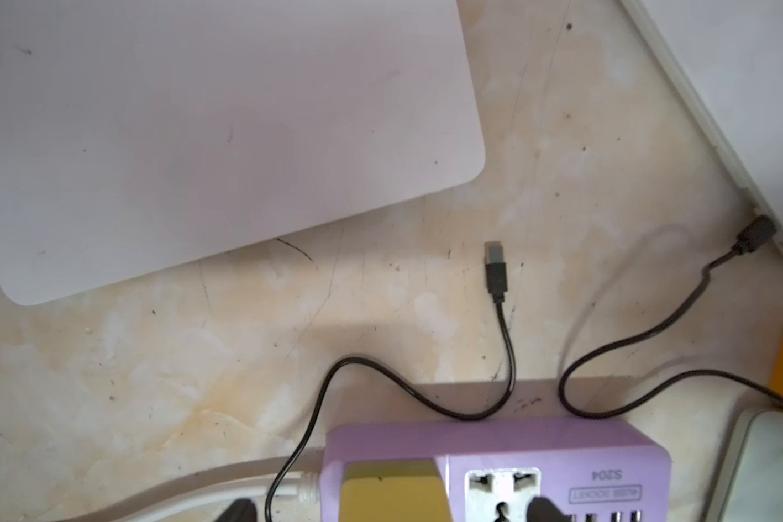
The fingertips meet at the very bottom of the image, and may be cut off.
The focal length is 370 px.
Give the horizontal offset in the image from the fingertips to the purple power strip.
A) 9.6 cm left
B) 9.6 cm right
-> B) 9.6 cm right
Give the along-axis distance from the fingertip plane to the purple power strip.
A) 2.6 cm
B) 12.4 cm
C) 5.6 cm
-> C) 5.6 cm
